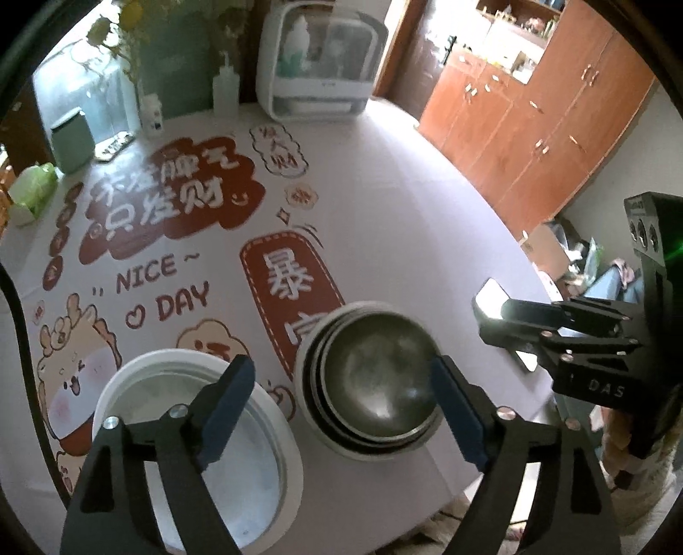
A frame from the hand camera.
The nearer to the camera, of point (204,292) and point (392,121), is point (204,292).
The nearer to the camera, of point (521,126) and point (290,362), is point (290,362).
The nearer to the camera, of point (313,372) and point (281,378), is point (313,372).
